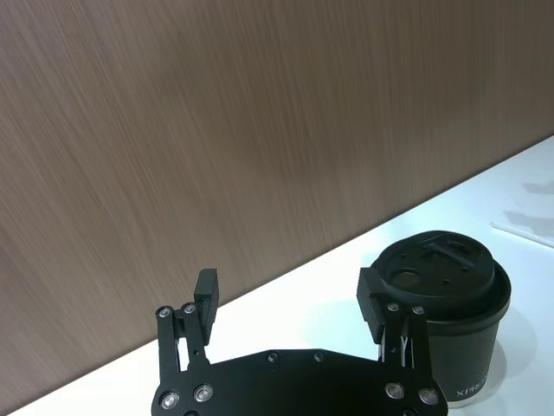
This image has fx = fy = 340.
### From the camera's viewpoint, is the straw at pixel (521, 230) closer in than point (473, 172)? Write 1 for yes and 0 for no.
1

### I need the actual distance from the straw at pixel (521, 230) to point (473, 172), not the on-screen one. Use cm.
17.8

### does point (121, 104) sit closer to the lens than point (430, 319) does
Write 1 for yes and 0 for no.
0

### What distance is point (467, 301) from the camera at (cm)?
19.5

### Which object has the greater depth, point (124, 224) or point (309, 248)?
point (309, 248)

### Straight-line distance, point (309, 248) to point (467, 301) (cm)?
26.5

### Measure point (51, 236) to point (121, 104), straight line. Use cm.
14.0

